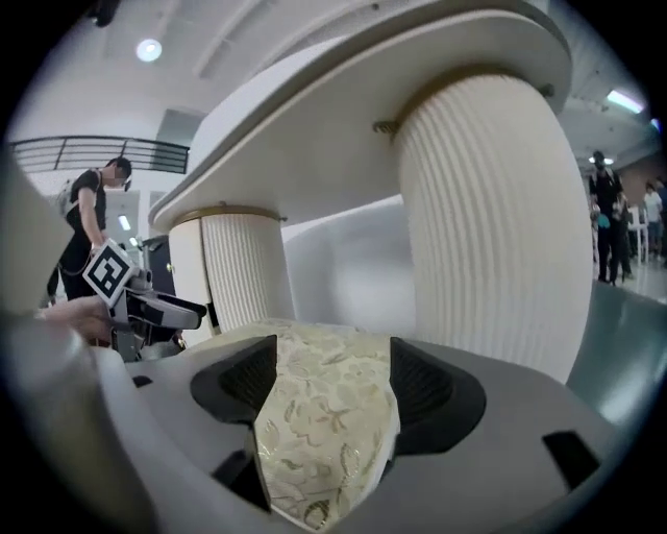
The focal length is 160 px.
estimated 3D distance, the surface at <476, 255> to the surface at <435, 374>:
13.5 cm
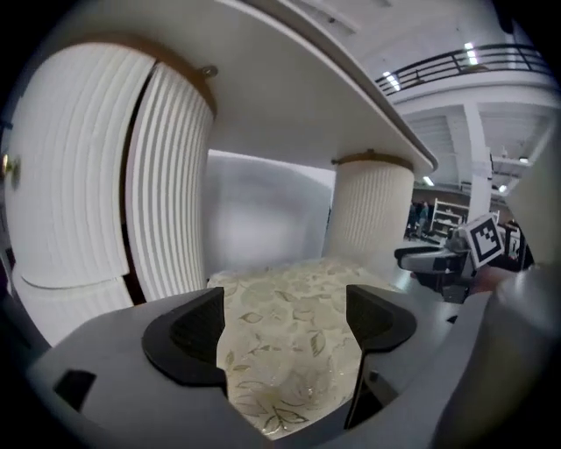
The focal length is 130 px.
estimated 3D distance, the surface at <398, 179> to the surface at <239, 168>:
61.8 cm
